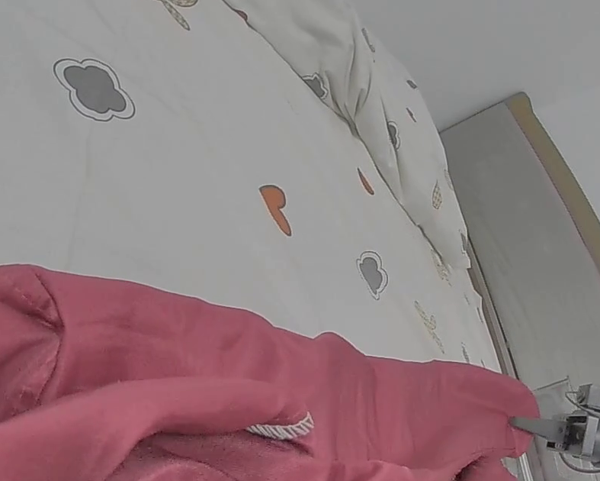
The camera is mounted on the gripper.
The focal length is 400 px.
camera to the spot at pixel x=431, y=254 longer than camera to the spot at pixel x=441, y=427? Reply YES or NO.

YES

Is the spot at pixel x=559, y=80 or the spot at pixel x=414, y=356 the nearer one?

spot at pixel x=414, y=356

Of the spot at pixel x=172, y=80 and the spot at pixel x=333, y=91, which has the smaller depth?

spot at pixel x=172, y=80

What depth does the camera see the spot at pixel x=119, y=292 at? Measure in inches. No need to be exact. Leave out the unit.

5

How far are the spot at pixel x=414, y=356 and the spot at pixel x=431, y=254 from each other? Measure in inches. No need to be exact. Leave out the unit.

14

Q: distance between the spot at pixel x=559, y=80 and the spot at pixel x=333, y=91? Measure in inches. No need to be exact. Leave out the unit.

47

